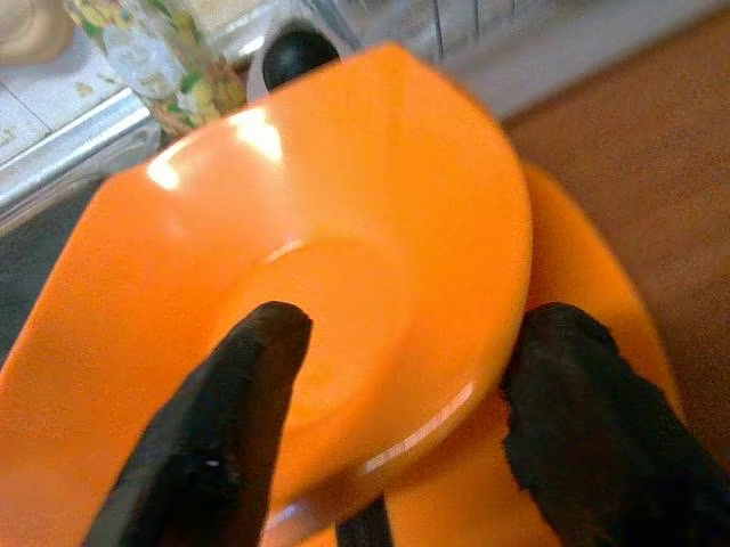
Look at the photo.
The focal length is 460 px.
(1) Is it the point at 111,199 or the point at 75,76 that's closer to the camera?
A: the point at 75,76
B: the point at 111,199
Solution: B
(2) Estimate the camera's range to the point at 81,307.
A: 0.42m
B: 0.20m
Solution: B
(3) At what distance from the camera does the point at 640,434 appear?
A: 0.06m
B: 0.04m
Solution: A
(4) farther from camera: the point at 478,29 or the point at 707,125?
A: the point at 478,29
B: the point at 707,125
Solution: A
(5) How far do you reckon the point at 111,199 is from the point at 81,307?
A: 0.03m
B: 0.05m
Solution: B
